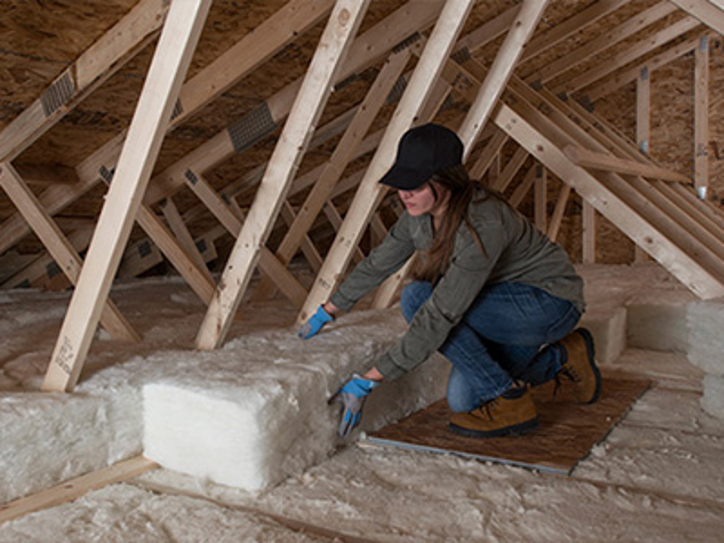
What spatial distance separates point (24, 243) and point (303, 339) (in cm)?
203

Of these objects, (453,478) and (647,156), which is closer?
(453,478)

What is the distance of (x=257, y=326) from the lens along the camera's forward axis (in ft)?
10.6

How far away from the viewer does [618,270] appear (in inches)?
231

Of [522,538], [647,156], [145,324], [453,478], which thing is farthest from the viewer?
[647,156]

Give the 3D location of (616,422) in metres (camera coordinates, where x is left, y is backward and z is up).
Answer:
(-0.88, -2.80, -0.52)

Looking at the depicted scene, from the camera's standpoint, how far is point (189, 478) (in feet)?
7.09

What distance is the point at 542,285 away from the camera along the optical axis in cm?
255

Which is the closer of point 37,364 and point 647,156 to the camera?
point 37,364

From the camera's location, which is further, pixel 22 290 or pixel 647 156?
pixel 647 156

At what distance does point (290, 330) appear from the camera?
3.04 meters

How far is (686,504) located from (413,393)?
109 cm

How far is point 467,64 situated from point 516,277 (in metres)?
2.09

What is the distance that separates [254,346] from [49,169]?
52.5 inches

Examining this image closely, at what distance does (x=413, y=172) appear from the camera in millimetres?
2249

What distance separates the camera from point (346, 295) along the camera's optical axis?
283 centimetres

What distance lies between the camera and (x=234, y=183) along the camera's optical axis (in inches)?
175

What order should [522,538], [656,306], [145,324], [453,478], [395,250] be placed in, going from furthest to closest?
[656,306], [145,324], [395,250], [453,478], [522,538]

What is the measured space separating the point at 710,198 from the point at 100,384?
5963 millimetres

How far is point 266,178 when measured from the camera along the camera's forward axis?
2619 millimetres

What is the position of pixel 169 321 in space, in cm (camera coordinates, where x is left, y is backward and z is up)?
(84, -340, -22)

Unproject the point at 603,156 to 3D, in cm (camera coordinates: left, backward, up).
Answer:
(-122, -411, 58)

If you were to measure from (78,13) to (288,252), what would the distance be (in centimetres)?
165
